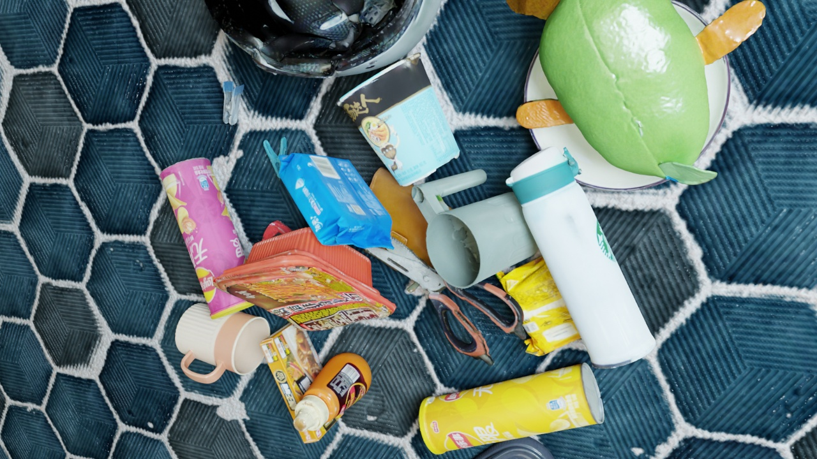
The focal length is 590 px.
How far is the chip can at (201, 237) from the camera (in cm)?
79.7
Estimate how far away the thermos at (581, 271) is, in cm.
59.6
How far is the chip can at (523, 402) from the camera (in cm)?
70.8
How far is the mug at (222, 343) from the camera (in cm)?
83.2
